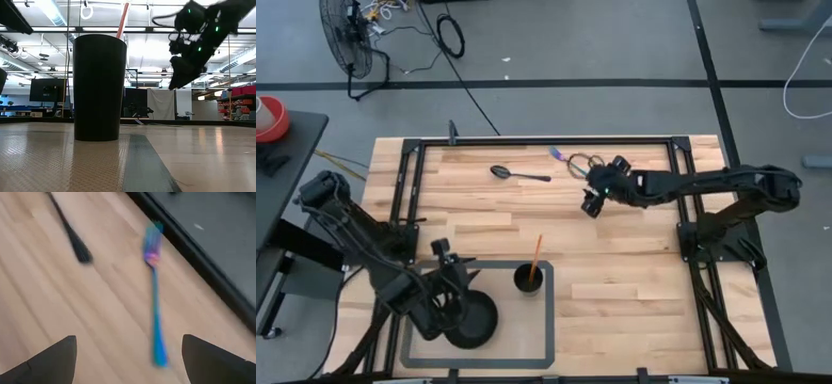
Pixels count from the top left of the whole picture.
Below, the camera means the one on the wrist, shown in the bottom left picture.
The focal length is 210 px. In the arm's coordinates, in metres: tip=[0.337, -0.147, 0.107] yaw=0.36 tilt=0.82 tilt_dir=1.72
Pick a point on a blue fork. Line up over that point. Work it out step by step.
Blue fork: at (154, 301)
Spot straight below the gripper: (97, 373)
Gap right in the picture ~ 0.073 m
Gap up in the picture ~ 0.093 m
Picture right, in the arm's axes = (cos(yaw), sin(yaw)) = (cos(0.36), sin(0.36)) = (0.936, 0.352)
Picture up, in the arm's axes = (-sin(yaw), cos(yaw)) = (-0.352, 0.936)
Move = gap right * picture right + gap up * picture up = 0.073 * (0.936, 0.352) + 0.093 * (-0.352, 0.936) = (0.036, 0.113) m
Goal = tip + move = (0.337, -0.147) + (0.036, 0.113) = (0.373, -0.034) m
Distance to move = sqrt(0.036**2 + 0.113**2) = 0.119 m
Lined up before moving (within 0.02 m)? 0.119 >= 0.02, so no
